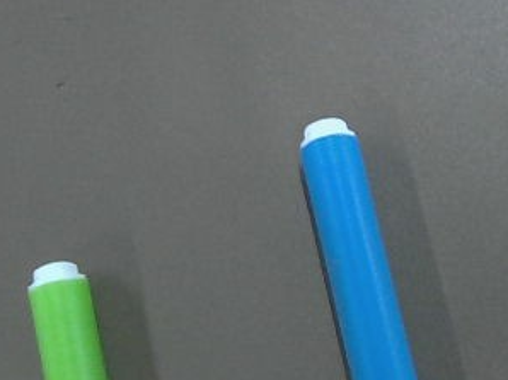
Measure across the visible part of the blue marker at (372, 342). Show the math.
True span ≈ 1.5 cm
Edge pixels: (345, 349), (404, 335)
Span in the image = √((404 − 345)² + (349 − 335)²) = 61 px
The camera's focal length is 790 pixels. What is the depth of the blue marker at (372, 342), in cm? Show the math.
Distance from the camera = focal length × true span / span in the image = 790 × 1.5 / 61 = 19.4 cm
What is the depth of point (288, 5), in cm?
23.4
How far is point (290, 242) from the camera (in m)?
0.215
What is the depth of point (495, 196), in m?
0.210
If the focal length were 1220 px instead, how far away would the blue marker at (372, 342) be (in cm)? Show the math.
Distance from the camera = focal length × true span / span in the image = 1220 × 1.5 / 61 = 30.0 cm
